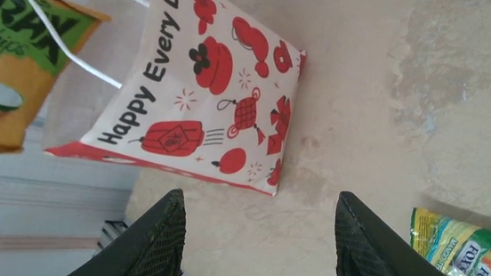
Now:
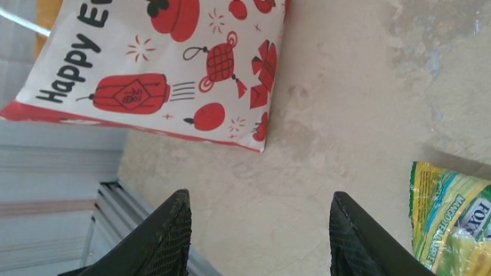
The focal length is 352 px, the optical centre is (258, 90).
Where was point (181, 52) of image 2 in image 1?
[216, 104]
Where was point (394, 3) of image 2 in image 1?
[395, 71]
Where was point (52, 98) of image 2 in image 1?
[109, 140]
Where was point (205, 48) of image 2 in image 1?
[234, 101]
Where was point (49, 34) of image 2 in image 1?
[120, 86]
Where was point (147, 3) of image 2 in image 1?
[193, 62]
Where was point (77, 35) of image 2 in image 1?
[140, 87]
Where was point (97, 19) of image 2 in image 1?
[157, 74]
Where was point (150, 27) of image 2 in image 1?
[195, 82]
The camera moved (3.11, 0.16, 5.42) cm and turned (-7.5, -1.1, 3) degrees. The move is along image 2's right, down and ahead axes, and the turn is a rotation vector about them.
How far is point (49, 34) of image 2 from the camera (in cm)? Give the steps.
In image 1: (120, 86)
Lens distortion: small
Without the rotation = (120, 86) rotated by (7.5, 1.1, -3) degrees = (125, 47)
Shift in x = 125 - 49 = 76 px
Pixels from centre = 125 - 258 = -133 px
Depth = (focal length × move right - pixels from centre × move ahead) / shift = (352 × 3.11 - (-133) × 5.42) / 76 = (1094.72 - (-720.86)) / 76 = 1815.58 / 76 = 23.9 cm
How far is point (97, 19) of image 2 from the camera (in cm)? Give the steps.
In image 1: (157, 74)
Lens distortion: small
Without the rotation = (157, 74) rotated by (7.5, 1.1, -3) degrees = (161, 33)
Shift in x = 161 - 97 = 64 px
Pixels from centre = 161 - 258 = -97 px
Depth = (focal length × move right - pixels from centre × move ahead) / shift = (352 × 3.11 - (-97) × 5.42) / 64 = (1094.72 - (-525.74)) / 64 = 1620.46 / 64 = 25.3 cm
